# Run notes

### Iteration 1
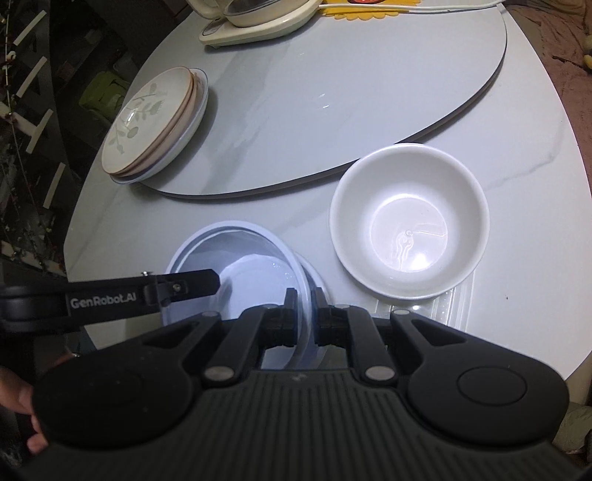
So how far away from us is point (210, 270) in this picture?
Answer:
174 mm
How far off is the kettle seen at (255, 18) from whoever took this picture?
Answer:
323 mm
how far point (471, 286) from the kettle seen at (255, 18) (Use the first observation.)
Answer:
439 mm
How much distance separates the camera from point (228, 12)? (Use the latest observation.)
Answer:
329 mm

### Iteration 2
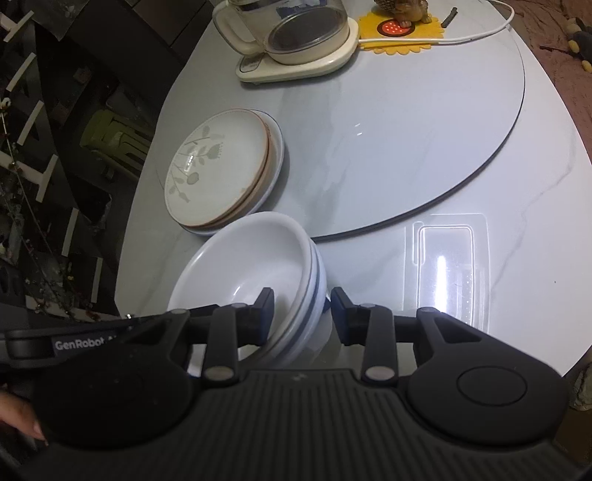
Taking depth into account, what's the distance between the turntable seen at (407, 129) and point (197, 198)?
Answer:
311 mm
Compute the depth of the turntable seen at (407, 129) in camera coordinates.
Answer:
321 mm
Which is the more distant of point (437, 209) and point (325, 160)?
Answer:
point (325, 160)

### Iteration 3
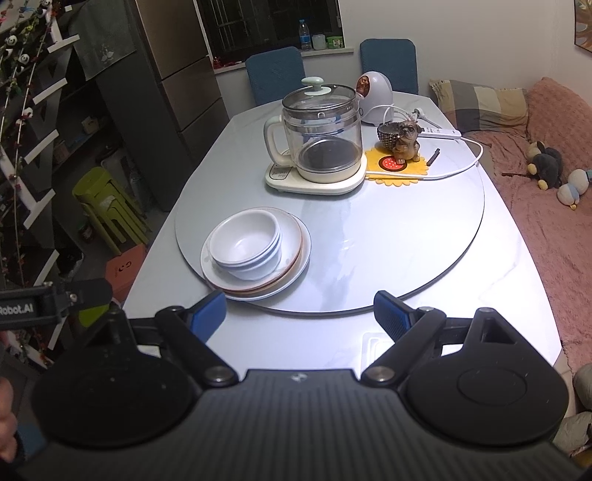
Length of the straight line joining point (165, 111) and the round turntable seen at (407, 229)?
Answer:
1487 mm
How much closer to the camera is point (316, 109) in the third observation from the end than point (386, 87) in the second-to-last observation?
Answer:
75 mm
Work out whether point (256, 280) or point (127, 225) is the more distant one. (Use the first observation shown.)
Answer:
point (127, 225)
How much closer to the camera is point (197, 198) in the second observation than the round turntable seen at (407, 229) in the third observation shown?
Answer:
110 mm
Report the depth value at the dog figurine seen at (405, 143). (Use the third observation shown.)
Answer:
598 mm
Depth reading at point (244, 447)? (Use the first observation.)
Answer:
34 mm
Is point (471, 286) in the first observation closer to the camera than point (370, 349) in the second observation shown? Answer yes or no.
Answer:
no
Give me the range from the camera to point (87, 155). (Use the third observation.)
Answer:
1962 mm
